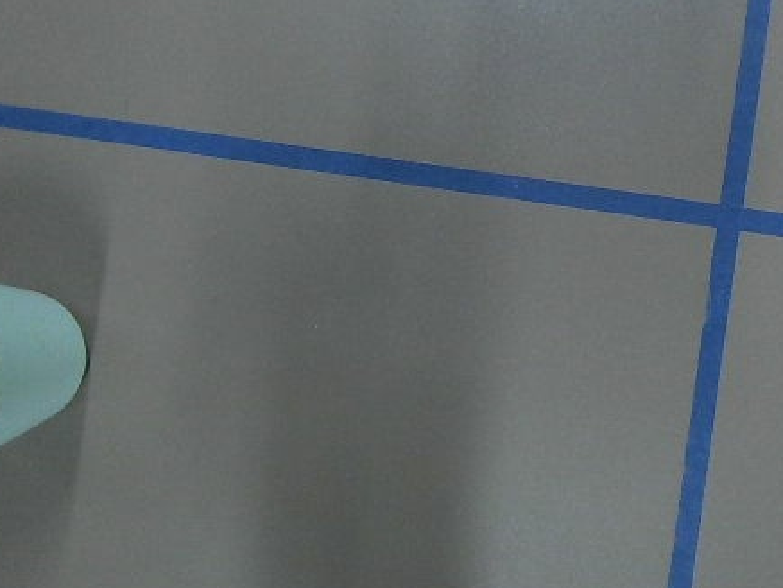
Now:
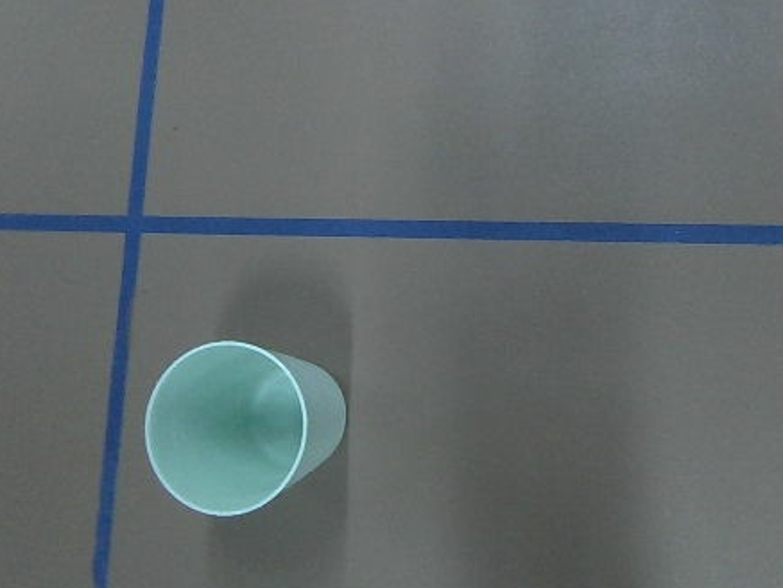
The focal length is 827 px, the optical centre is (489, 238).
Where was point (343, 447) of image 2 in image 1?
[78, 402]
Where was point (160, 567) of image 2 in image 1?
out of view
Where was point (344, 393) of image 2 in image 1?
[87, 337]
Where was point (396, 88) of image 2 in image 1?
out of view
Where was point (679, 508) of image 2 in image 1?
[477, 506]
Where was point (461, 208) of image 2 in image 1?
[259, 124]
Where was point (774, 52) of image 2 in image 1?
out of view
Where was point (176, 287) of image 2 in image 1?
out of view
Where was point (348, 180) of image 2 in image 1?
[119, 69]
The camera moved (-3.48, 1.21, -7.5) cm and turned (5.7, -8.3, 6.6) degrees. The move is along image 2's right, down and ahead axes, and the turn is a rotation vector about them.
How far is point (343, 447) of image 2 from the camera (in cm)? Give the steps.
Same point in image 1: (78, 402)
Lens distortion: small
Corrected for the turn = (78, 402) rotated by (-5.7, 8.3, -6.6) degrees = (234, 516)
Disparity in x = 234 - 343 = -109 px
Pixels from centre = 234 - 489 = -255 px
Depth = (focal length × move right - pixels from centre × move ahead) / disparity = (827 × (-3.48) - (-255) × (-7.5)) / (-109) = (-2877.96 - 1912.5) / (-109) = -4790.46 / (-109) = 43.9 cm
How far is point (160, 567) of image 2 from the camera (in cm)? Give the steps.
Same point in image 1: out of view, so can't triangulate
Estimated depth ≈ 45.4 cm
